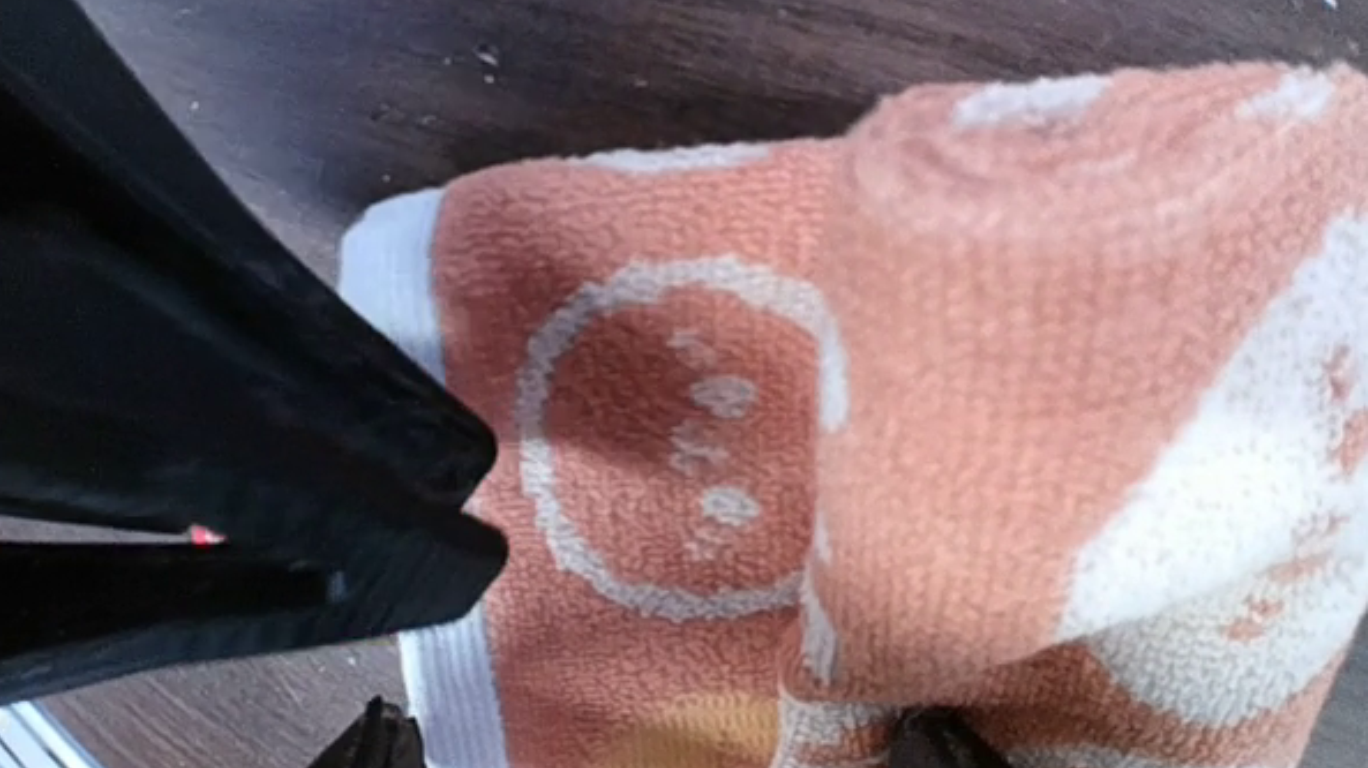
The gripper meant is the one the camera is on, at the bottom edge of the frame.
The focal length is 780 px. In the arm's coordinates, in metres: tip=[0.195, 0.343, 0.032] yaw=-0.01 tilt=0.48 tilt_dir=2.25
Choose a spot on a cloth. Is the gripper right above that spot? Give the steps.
Cloth: at (960, 402)
Going straight down, the gripper lands at: (669, 722)
Error right in the image ≈ 0.035 m
Error up in the image ≈ 0.049 m
Image right, in the arm's axes = (cos(yaw), sin(yaw)) = (cos(-0.01), sin(-0.01)) = (1.000, -0.010)
Image up, in the arm's axes = (-sin(yaw), cos(yaw)) = (0.010, 1.000)
Move = error right × image right + error up × image up = 0.035 × (1.000, -0.010) + 0.049 × (0.010, 1.000) = (0.035, 0.049) m
Target = tip + move = (0.195, 0.343) + (0.035, 0.049) = (0.230, 0.392) m
Length of the move = √(0.035² + 0.049²) = 0.060 m
Lined up (within 0.02 m)? 0.060 ≥ 0.02, so no
